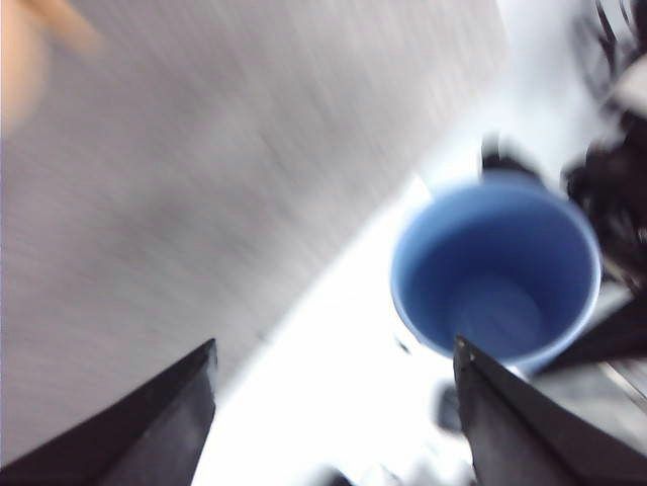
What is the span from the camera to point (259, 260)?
375 millimetres

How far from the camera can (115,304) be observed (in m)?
0.298

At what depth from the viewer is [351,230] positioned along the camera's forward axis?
0.450 metres

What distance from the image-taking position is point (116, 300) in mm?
299

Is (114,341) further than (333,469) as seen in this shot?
No

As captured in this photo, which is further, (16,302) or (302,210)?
(302,210)

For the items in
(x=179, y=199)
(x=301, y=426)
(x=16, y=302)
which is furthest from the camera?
(x=301, y=426)

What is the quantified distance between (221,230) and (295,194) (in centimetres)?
8.1

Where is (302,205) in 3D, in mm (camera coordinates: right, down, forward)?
(-30, -33, 411)

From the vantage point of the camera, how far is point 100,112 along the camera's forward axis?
0.991ft

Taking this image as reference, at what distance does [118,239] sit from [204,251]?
6.1 centimetres

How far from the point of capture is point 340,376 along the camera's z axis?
0.419m

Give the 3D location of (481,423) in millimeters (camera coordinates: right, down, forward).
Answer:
(32, 41, 103)

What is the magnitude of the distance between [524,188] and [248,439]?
0.268m

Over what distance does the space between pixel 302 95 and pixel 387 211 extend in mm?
148

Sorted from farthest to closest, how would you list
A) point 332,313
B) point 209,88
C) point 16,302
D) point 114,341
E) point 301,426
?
point 332,313 → point 301,426 → point 209,88 → point 114,341 → point 16,302

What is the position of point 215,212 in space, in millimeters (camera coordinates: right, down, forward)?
(-93, -23, 353)

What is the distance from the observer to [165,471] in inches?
3.57

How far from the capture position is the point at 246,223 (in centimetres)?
37.0

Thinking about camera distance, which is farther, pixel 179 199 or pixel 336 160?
pixel 336 160

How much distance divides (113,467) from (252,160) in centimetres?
32.5

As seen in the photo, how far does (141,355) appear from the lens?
306 mm

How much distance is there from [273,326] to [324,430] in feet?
0.342
